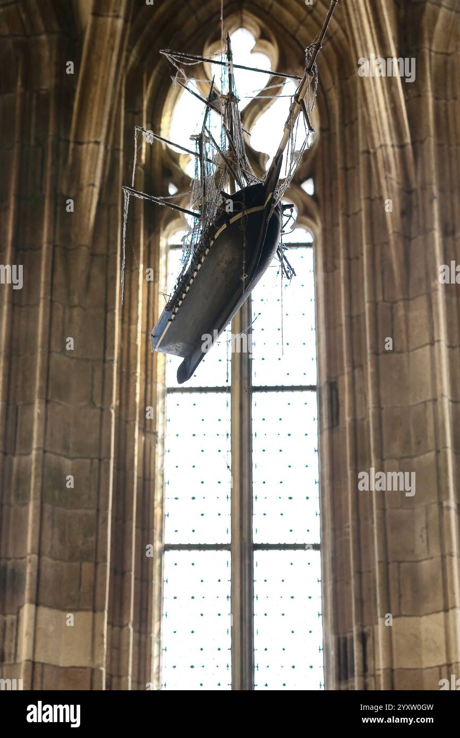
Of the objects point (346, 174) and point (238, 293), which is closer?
point (238, 293)

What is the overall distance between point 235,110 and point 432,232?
257 centimetres

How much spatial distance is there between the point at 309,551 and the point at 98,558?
192cm

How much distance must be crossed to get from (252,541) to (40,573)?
1953 millimetres

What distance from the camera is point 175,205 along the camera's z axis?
43.2ft

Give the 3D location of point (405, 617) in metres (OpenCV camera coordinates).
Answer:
(1.41, 2.00, 12.37)

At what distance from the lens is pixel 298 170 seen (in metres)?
14.6

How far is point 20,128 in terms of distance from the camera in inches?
563

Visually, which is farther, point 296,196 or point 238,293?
point 296,196

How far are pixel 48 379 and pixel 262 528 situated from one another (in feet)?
7.47

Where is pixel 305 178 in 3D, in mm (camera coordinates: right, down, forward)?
(719, -1814, 14609)

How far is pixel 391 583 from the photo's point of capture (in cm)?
1251

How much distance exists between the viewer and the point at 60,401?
13.2 meters

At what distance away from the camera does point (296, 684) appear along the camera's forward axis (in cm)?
1296

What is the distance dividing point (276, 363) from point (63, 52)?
138 inches

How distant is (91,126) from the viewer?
1402 cm

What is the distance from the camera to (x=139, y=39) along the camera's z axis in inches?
579

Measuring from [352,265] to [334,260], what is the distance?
1.16 feet

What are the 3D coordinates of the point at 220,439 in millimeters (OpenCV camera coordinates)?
(-88, 633, 13820)

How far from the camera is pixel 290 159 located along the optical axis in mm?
12477
